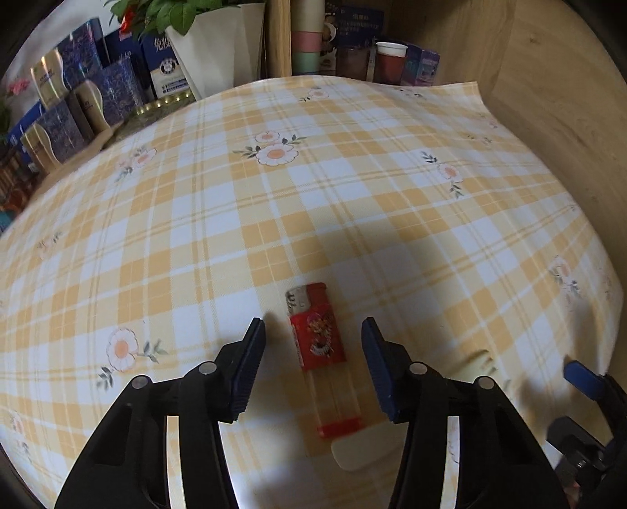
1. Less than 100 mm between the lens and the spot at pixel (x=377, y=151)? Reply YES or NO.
NO.
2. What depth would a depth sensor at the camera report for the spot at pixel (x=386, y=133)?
I'd say 243 mm.
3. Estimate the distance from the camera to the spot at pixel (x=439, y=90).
Depth: 382 mm.
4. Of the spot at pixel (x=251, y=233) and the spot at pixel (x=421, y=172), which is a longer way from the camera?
That's the spot at pixel (x=421, y=172).
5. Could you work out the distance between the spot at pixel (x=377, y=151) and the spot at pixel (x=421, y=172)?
50 mm
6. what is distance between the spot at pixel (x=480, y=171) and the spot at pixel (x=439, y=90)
Roughly 327 mm.
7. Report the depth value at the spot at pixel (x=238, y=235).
Maybe 163 mm.
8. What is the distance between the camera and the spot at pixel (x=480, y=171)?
Looks like 222 mm.
